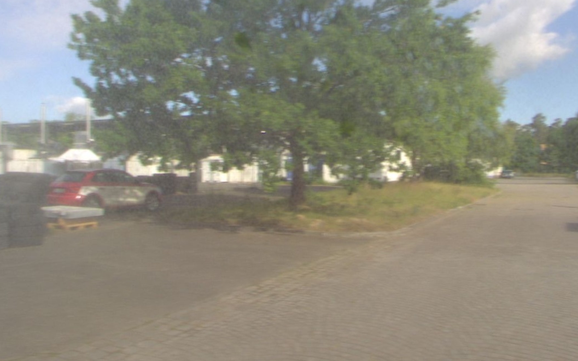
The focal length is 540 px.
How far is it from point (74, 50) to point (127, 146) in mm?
2888

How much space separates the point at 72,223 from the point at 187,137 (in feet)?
11.8

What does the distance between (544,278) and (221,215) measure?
932 centimetres

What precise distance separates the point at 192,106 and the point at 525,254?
1040 cm

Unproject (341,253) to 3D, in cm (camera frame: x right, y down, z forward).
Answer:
(101, 134, 1020)

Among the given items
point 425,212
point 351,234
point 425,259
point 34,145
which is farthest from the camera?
point 34,145

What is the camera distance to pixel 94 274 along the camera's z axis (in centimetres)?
776

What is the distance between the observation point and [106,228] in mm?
14032

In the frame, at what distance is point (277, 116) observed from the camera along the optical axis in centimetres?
1101

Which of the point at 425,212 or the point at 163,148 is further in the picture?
the point at 425,212

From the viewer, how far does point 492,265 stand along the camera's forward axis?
878 cm

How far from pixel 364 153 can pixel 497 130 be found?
2695 centimetres

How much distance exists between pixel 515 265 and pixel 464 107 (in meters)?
22.3

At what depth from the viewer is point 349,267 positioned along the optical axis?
29.0ft

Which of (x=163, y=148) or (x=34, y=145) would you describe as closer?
(x=163, y=148)

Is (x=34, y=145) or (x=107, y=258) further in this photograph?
(x=34, y=145)

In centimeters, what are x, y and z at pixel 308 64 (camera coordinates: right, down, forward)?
(45, -262, 1254)

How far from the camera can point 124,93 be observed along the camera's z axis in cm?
1464

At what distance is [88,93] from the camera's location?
14126 millimetres

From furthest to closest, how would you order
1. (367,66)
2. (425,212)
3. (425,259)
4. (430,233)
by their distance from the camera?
(425,212) > (430,233) > (367,66) > (425,259)

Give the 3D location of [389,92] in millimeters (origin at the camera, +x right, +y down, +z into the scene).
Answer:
(2623, -2230, 13989)

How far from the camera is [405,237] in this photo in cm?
1308

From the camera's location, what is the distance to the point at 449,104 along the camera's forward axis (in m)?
30.1
